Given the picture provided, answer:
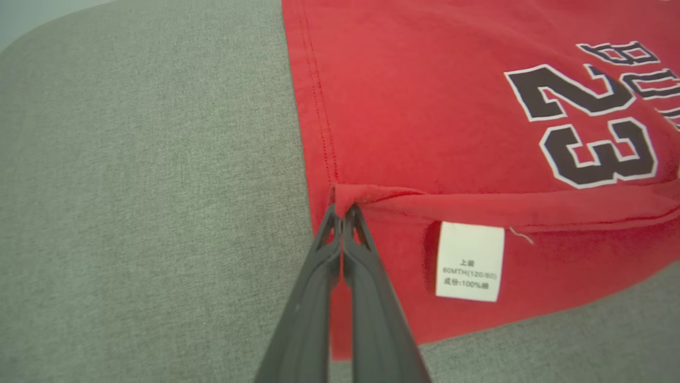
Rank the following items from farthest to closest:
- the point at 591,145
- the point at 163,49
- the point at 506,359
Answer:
the point at 163,49 → the point at 591,145 → the point at 506,359

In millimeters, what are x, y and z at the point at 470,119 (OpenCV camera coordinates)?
(81, -39, 156)

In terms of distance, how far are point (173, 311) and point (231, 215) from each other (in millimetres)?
53

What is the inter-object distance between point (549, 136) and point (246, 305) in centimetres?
19.4

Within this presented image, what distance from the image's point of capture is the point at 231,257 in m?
0.132

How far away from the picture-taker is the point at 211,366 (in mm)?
117

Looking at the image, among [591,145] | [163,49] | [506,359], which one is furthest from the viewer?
[163,49]

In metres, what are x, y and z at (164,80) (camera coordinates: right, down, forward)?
(-0.122, -0.072, 0.179)

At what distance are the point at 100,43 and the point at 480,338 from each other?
34.1 centimetres

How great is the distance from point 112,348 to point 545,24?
0.344 m

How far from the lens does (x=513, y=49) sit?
0.178 m

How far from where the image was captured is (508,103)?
0.161 m

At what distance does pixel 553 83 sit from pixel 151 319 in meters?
0.273

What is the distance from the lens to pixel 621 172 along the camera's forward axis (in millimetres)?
141

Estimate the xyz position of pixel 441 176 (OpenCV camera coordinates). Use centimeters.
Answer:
(5.6, -0.4, 14.2)

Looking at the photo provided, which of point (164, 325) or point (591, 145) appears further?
point (591, 145)

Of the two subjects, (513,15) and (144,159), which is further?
(513,15)

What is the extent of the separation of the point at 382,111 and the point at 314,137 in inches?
1.77

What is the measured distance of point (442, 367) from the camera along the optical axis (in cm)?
11.8

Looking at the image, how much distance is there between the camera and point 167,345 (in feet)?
0.392

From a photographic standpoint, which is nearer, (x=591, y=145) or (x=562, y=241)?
(x=562, y=241)

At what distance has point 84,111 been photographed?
0.175m

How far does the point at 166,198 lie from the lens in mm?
144
